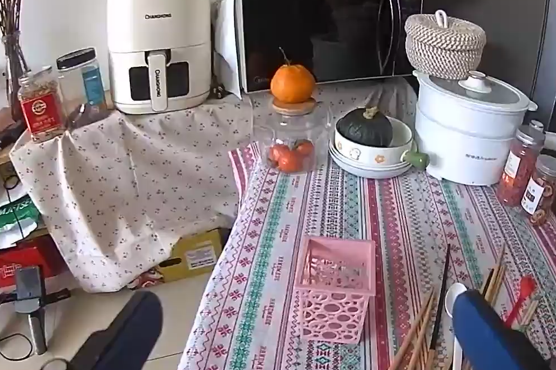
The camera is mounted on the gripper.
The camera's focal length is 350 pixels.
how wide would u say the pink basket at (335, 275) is about 74 mm
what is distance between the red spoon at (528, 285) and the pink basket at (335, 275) about 289 mm
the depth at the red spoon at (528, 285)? about 410 mm
